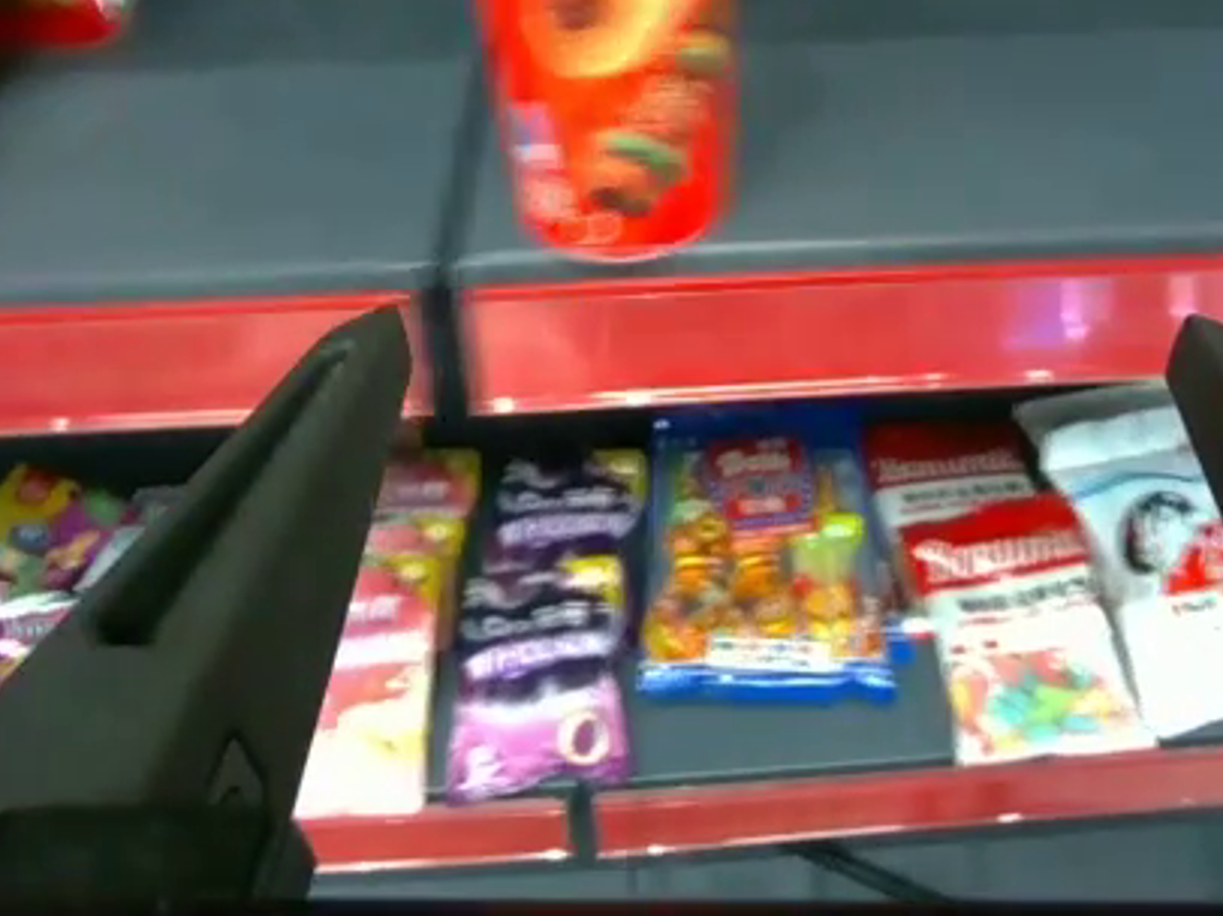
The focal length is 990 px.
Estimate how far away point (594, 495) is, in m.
0.710
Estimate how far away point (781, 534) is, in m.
0.671
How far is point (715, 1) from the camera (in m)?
0.257
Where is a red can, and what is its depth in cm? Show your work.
Position in the image: (603, 40)
Edges: (489, 46), (730, 46)
Apparent span = 730 − 489 = 241 px
True span ≈ 6.4 cm
Distance = focal length × true span / apparent span = 990 × 6.4 / 241 = 26.3 cm
